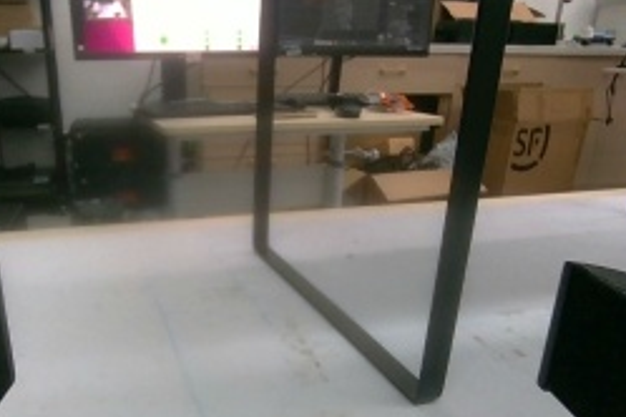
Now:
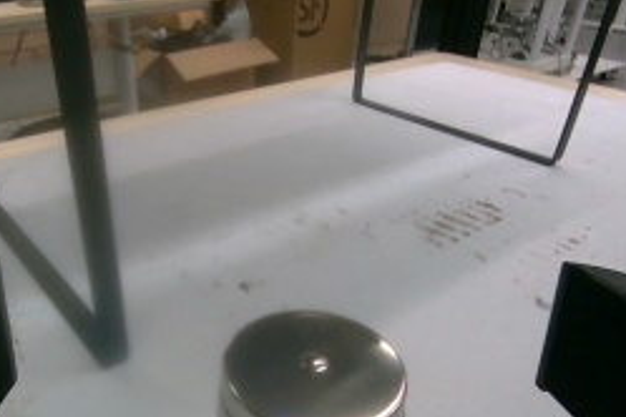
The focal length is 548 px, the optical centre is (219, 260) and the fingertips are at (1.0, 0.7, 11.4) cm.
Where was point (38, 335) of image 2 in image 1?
[338, 363]
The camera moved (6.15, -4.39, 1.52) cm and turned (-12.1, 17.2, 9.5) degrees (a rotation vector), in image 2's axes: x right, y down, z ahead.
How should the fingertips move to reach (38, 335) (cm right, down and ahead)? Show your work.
Same point in image 1: (338, 363)
Lens distortion: small
Corrected for the turn = (338, 363) rotated by (12.1, -17.2, -9.5) degrees = (176, 238)
Shift in x = 176 - 38 = 138 px
Pixels from centre = 176 - 219 = -43 px
Depth = (focal length × move right - pixels from centre × move ahead) / shift = (548 × 6.15 - (-43) × 1.52) / 138 = (3370.2 - (-65.36)) / 138 = 3435.56 / 138 = 24.9 cm
Right of the camera = (x - centre x) × depth / focal length = (38 - 219) × 24.9 / 548 = -8.2 cm
Down from the camera = (y - centre y) × depth / focal length = (335 - 260) × 24.9 / 548 = 3.4 cm
From the fingertips = (right, down, depth) - fingertips = (-8.2, 3.4, 24.9) - (1.0, 0.7, 11.4) = (-9.2, 2.7, 13.5) cm
Is that point where the fingertips would close? no
